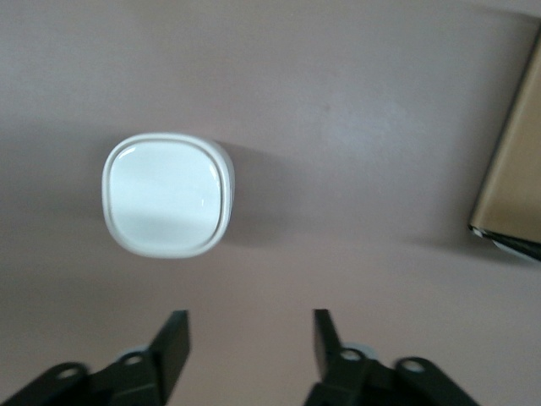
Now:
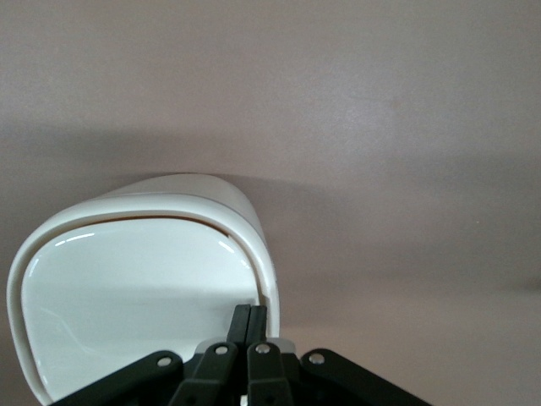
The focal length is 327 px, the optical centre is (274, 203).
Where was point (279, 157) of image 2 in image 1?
[252, 134]
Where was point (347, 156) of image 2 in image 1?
[295, 137]
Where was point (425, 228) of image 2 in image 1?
[343, 190]
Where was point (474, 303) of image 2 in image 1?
[376, 246]
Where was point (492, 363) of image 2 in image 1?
[387, 291]
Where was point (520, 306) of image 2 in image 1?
[407, 253]
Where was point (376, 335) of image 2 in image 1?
[308, 260]
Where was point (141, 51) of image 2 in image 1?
[176, 62]
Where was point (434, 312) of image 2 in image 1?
[347, 249]
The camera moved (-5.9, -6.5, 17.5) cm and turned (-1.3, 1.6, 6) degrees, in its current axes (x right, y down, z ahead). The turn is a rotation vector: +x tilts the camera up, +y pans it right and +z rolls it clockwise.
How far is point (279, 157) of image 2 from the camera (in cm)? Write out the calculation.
Same point in image 1: (252, 134)
Lens distortion: small
With the camera's turn undone = (252, 134) rotated by (1.3, -1.6, -6) degrees = (235, 129)
Disparity in x = 235 − 279 = -44 px
Pixels from centre = 235 − 274 = -39 px
Depth = (focal length × move right − pixels from centre × move ahead) ÷ disparity = (327 × (-5.9) − (-39) × 17.5) ÷ (-44) = (-1929.3 − (-682.5)) ÷ (-44) = -1246.8 ÷ (-44) = 28.3 cm
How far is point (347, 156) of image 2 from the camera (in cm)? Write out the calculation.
Same point in image 1: (295, 137)
Lens distortion: small
With the camera's turn undone = (295, 137) rotated by (1.3, -1.6, -6) degrees = (279, 128)
Disparity in x = 279 − 347 = -68 px
Pixels from centre = 279 − 274 = 5 px
Depth = (focal length × move right − pixels from centre × move ahead) ÷ disparity = (327 × (-5.9) − 5 × 17.5) ÷ (-68) = (-1929.3 − 87.5) ÷ (-68) = -2016.8 ÷ (-68) = 29.7 cm
